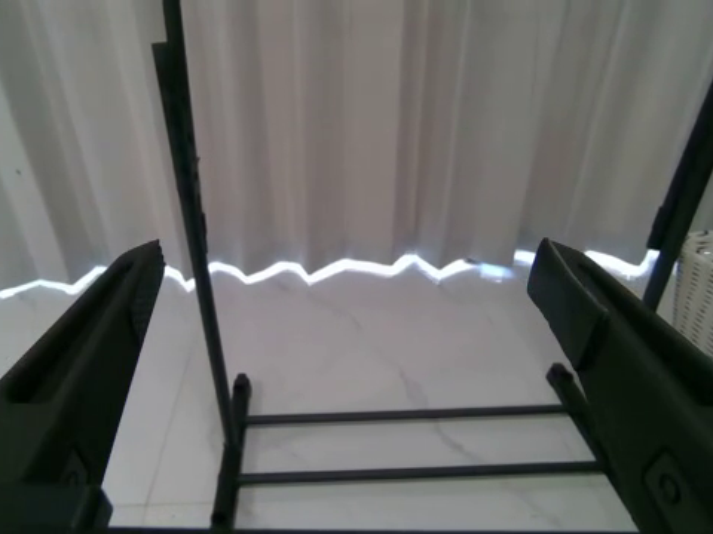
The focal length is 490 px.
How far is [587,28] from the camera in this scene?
121.6cm

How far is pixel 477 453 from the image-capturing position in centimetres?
98.0

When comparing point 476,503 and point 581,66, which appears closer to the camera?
point 476,503

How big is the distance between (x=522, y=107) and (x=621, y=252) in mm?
607

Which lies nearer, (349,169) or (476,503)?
(476,503)

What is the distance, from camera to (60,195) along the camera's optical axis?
4.056 ft

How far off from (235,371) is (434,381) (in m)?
0.464

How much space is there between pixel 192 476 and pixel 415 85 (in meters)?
1.025

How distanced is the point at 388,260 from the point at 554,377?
549 mm

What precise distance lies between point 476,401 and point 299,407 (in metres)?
0.389

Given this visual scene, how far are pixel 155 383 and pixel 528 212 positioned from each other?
3.729 feet

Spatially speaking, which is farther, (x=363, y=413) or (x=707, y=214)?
(x=707, y=214)

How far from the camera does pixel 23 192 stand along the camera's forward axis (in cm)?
118.5

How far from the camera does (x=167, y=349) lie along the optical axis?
3.866 feet

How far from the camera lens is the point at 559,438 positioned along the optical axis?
1022 millimetres

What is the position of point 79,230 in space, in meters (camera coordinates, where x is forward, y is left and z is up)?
(1.307, 0.783, 0.103)

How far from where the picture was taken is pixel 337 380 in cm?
112.8

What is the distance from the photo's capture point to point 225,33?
1078 mm

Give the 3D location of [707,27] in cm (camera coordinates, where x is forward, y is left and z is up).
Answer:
(122.4, -81.5, 56.1)

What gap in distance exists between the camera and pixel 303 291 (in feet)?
4.663

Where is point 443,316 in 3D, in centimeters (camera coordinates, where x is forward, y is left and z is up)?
(135.1, -23.3, -13.6)
